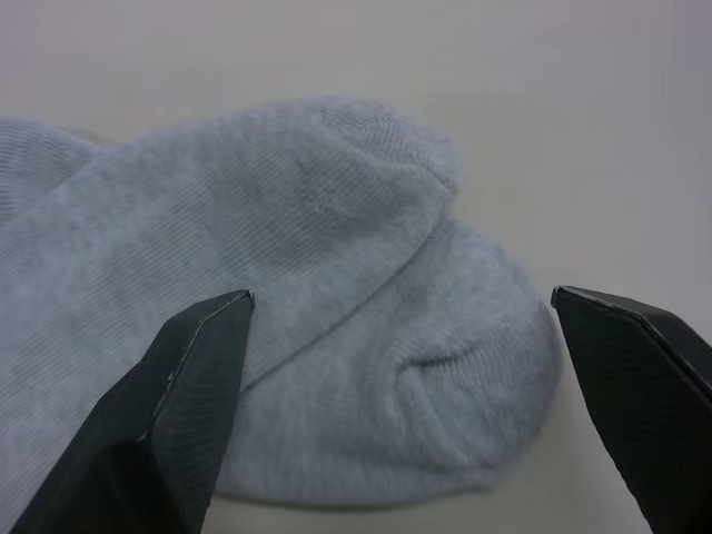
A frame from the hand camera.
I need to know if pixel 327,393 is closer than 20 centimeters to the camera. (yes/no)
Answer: Yes.
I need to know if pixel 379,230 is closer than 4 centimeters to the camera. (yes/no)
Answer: No.
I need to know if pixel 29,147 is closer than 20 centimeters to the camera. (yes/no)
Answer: Yes.
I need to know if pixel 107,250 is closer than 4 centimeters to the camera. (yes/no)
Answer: No.
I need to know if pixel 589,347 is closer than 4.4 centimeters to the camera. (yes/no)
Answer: No.
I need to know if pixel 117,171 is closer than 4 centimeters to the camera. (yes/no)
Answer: No.
